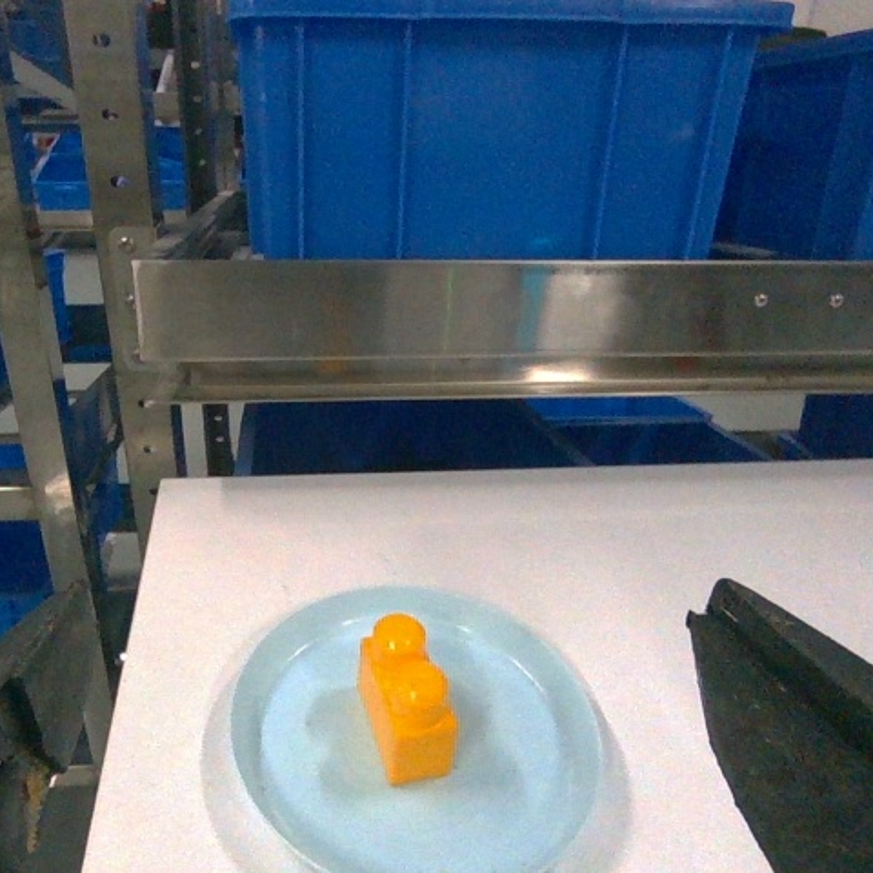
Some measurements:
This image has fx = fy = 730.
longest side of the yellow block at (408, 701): 3 in
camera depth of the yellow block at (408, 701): 13 in
